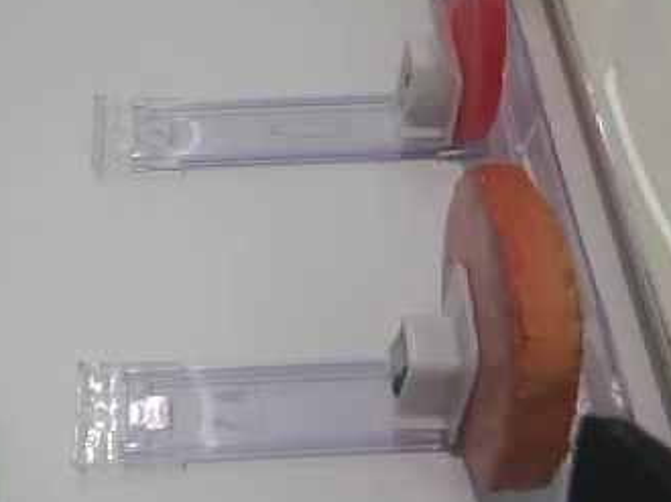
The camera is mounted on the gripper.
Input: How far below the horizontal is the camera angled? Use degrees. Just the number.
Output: 56
